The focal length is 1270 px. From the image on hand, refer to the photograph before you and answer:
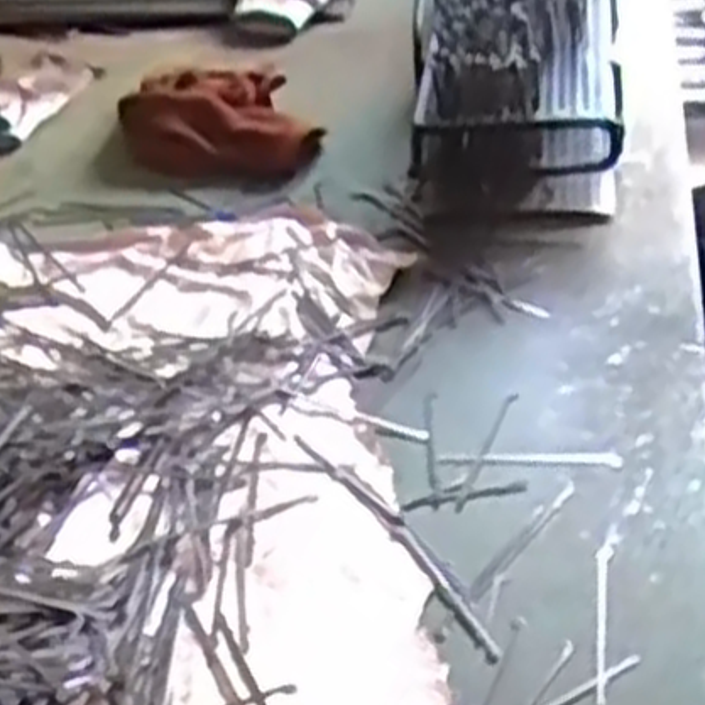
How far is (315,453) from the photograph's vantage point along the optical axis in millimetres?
771

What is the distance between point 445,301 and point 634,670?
14.22 inches

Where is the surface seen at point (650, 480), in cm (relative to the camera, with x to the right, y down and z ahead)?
(17.2, 7.4, 71.9)

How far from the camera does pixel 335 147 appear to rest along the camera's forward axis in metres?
1.12

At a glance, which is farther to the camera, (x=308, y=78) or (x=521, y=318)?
(x=308, y=78)

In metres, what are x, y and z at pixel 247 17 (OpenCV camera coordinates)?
(-0.103, -0.334, 1.335)

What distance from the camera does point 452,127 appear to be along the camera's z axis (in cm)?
94.8

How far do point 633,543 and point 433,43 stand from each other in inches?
18.06

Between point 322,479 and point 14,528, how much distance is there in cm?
17.6

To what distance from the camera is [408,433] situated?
30.75 inches

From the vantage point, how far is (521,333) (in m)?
0.86

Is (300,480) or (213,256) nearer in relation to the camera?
(300,480)

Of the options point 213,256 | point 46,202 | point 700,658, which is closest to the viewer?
point 700,658

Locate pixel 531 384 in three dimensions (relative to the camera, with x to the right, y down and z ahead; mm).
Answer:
(114, 20, 803)

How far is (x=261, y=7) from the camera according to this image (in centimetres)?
139.4

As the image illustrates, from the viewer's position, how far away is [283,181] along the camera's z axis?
1.06m

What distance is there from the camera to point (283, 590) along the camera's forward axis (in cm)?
67.5

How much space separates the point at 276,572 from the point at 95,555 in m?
0.10

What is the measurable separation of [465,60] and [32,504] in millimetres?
445

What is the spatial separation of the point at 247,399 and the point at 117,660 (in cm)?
22.9

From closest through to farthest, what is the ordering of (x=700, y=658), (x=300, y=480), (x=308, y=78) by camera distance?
1. (x=700, y=658)
2. (x=300, y=480)
3. (x=308, y=78)

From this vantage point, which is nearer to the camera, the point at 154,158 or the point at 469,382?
the point at 469,382

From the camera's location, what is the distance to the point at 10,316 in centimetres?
94.9
